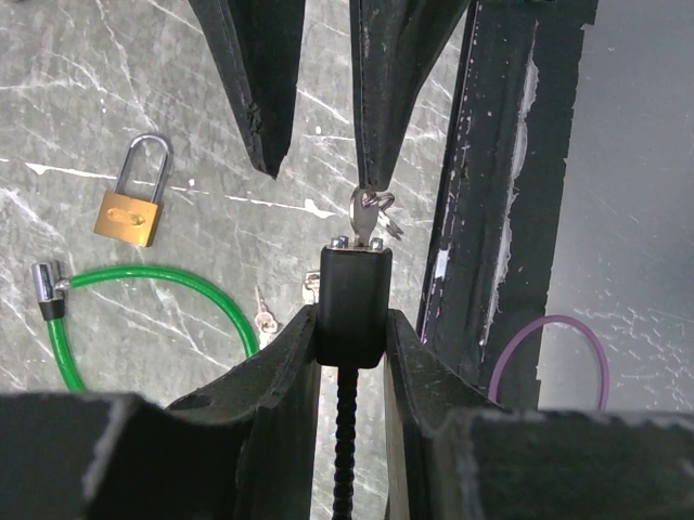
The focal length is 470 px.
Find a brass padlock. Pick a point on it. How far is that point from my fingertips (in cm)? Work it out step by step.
Where the fingertips would meet: at (357, 318), depth ~ 14.9 cm
Brass padlock: at (129, 216), depth ~ 47.1 cm
Forward = object depth - fingertip depth = 47.1 - 14.9 = 32.2 cm
Right of the fingertips ~ -24.3 cm
Down from the fingertips ~ -6.5 cm
Straight-line distance = sqrt(forward**2 + right**2 + down**2) = sqrt(32.2**2 + (-24.3)**2 + (-6.5)**2) = 40.9 cm
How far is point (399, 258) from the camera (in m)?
0.485
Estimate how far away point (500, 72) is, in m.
0.491
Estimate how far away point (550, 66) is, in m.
0.489
